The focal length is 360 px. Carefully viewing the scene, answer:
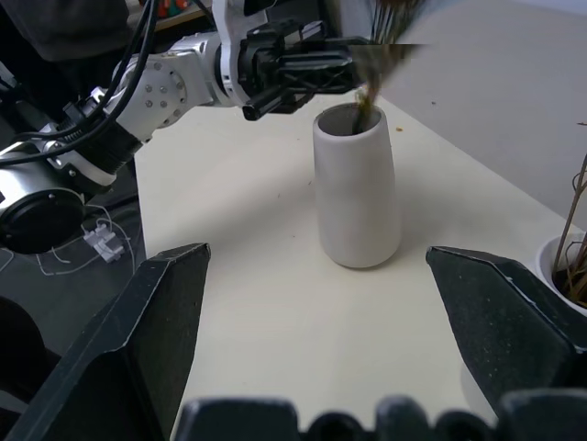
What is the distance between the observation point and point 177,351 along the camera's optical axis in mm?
75

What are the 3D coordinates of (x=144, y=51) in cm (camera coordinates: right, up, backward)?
(-10.7, 12.4, -26.3)

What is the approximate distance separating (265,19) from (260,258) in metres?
0.213

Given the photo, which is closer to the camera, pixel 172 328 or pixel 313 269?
pixel 172 328

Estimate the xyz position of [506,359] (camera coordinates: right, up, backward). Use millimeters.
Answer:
(43, -27, -71)

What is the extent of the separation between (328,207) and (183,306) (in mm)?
224

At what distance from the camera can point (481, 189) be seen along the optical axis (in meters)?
0.375

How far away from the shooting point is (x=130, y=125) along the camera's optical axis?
0.964 feet

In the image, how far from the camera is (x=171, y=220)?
0.434m

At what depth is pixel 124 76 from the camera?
281 mm

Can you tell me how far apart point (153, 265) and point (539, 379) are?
0.247ft

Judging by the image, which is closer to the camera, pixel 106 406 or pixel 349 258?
pixel 106 406

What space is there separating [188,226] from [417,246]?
25.2cm

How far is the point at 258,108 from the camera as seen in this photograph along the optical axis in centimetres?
25.9

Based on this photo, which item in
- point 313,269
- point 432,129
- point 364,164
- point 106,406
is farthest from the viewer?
point 432,129

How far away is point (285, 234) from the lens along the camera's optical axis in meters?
0.382

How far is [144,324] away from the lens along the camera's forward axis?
6.2 centimetres

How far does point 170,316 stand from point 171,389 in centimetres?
1.4

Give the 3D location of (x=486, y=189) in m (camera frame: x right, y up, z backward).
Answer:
(0.204, 0.032, -0.374)

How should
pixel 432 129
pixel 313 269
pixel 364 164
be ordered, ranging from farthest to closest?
pixel 432 129 → pixel 313 269 → pixel 364 164

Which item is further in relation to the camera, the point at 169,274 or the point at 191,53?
the point at 191,53

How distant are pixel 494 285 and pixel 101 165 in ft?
1.015

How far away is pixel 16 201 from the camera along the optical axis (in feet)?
0.881
